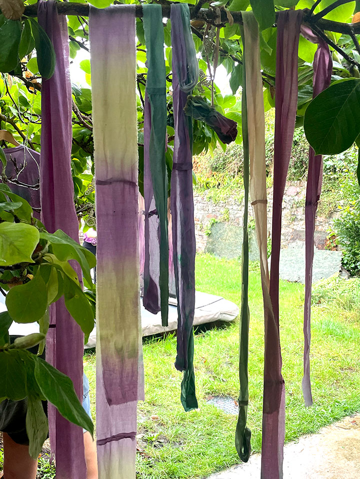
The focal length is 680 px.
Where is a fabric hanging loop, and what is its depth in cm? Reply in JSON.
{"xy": [245, 312], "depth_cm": 137.0}
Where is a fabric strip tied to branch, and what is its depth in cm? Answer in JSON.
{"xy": [313, 199], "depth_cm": 149.4}
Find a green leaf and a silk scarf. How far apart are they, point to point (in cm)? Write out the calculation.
Green leaf: at (61, 394), depth: about 109.1 cm
Silk scarf: at (182, 195), depth: about 144.2 cm
Offset in the image plane: about 39.1 cm
Depth offset = 144.2 - 109.1 = 35.1 cm
Total distance = sqrt(offset in the image plane^2 + depth offset^2) = sqrt(39.1^2 + 35.1^2) = 52.5 cm
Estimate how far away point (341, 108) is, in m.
1.267
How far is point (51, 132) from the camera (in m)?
1.400
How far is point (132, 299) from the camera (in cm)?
132.8
